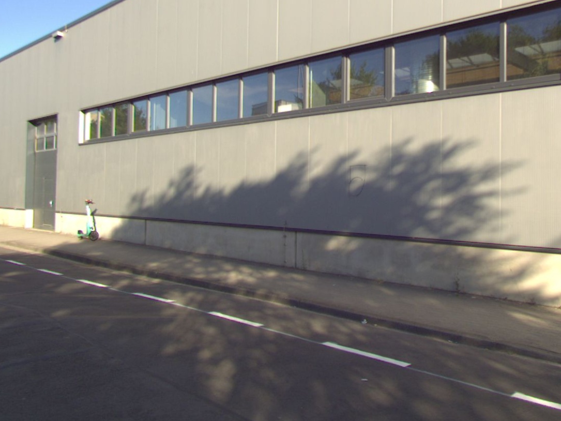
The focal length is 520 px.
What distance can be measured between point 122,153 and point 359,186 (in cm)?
901

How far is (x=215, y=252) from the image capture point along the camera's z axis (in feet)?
41.3

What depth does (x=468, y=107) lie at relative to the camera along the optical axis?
7.69m

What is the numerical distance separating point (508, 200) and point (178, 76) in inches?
367

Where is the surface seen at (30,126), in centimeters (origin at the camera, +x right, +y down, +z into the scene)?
(-1010, -338, 2200)

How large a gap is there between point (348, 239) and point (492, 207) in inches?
113

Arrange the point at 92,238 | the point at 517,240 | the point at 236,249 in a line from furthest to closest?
the point at 92,238 → the point at 236,249 → the point at 517,240

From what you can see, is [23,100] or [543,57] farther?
[23,100]

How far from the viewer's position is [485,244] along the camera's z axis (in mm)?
7581

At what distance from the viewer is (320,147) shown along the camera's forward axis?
10.0m

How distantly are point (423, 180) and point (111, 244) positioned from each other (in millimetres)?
9224

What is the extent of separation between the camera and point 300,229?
412 inches

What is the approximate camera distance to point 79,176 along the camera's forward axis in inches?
715

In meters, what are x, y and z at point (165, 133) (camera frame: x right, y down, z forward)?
(-3.06, -2.02, 14.15)

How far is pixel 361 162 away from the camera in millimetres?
9254

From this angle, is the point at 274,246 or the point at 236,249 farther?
the point at 236,249

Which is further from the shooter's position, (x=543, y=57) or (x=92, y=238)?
(x=543, y=57)

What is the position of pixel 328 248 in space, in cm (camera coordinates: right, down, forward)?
(93, 70, 994)

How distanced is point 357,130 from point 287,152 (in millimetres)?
1874

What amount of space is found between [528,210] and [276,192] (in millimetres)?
5297

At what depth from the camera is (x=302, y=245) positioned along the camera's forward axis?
1046cm

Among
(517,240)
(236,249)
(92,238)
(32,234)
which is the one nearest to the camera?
(517,240)

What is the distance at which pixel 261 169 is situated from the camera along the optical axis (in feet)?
37.1
